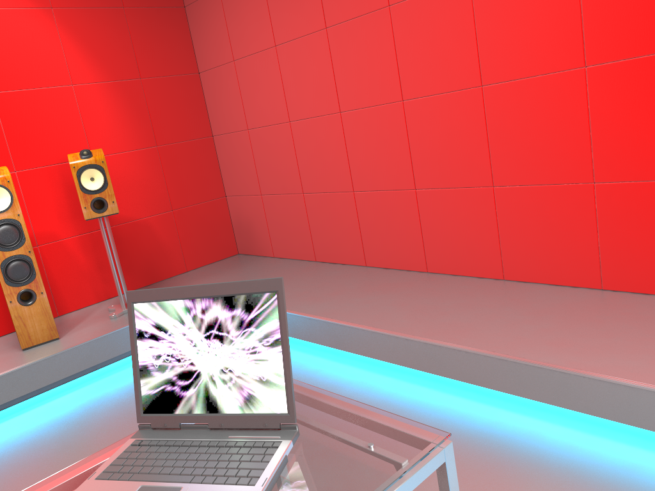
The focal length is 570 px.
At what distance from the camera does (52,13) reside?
3758mm

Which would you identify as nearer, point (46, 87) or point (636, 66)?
point (636, 66)

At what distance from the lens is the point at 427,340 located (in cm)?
241

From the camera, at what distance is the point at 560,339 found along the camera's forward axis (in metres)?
2.20

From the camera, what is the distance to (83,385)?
3.27 meters

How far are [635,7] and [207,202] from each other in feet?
10.8

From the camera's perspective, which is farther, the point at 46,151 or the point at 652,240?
the point at 46,151

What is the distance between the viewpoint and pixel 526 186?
9.02ft

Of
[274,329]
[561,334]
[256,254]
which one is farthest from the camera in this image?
[256,254]

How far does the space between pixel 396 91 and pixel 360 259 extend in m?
1.13

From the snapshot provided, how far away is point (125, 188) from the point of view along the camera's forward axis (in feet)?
13.6

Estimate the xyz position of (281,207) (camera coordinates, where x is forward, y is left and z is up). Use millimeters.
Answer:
(4207, 339, 282)

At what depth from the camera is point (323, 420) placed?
1065 mm

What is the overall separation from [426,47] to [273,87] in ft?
4.29

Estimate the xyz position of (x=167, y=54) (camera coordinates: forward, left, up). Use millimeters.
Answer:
(4312, 1218, 1456)

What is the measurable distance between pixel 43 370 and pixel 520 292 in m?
2.54

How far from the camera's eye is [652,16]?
2175mm

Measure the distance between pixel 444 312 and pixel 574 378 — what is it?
2.65ft

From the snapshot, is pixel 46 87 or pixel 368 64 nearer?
pixel 368 64

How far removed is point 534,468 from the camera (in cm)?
188

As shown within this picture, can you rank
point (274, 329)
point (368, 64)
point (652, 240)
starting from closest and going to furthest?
point (274, 329)
point (652, 240)
point (368, 64)

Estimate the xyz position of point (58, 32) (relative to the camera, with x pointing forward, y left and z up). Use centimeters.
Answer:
(379, 180, 142)

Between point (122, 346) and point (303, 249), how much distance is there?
143cm
